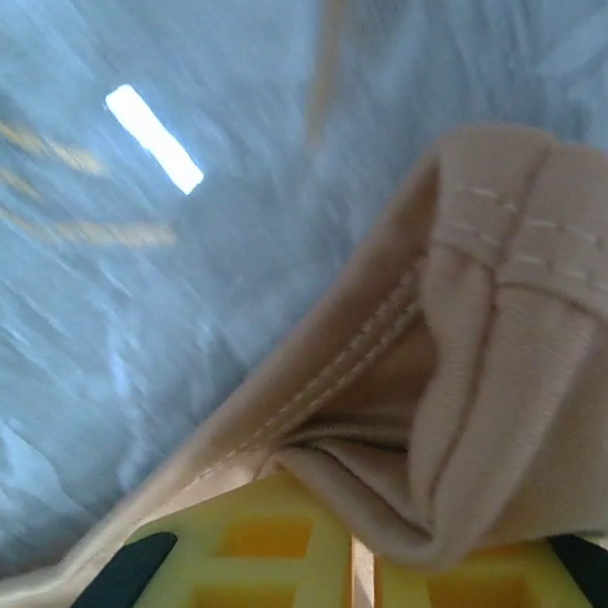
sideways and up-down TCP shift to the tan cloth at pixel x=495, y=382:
1.5 centimetres to the right / 3.5 centimetres up.
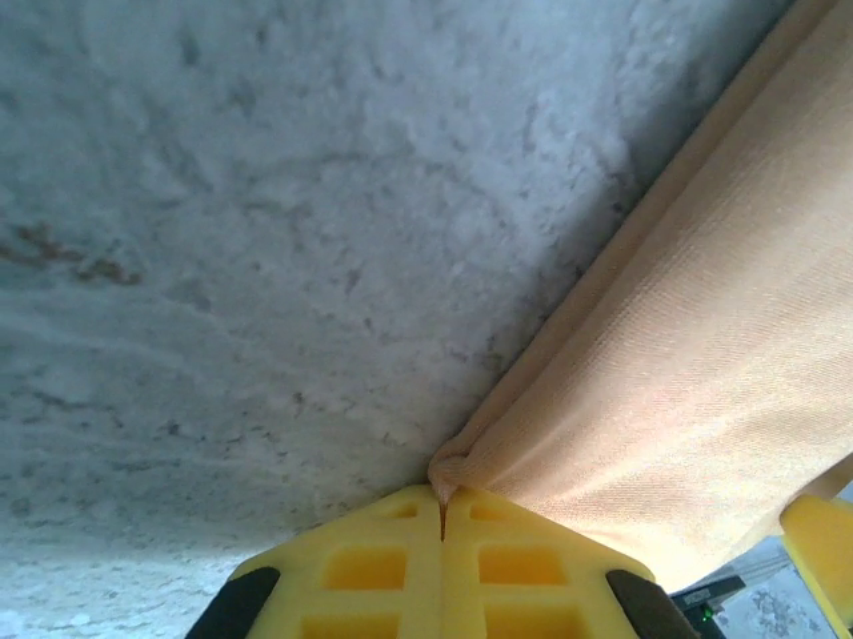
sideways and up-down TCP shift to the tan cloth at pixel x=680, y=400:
4.1 centimetres to the right / 2.1 centimetres up.
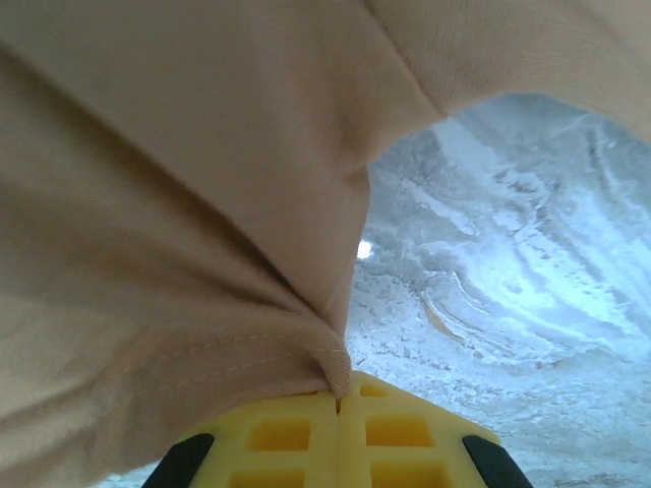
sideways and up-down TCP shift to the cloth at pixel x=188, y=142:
2.5 centimetres to the left / 5.9 centimetres up.
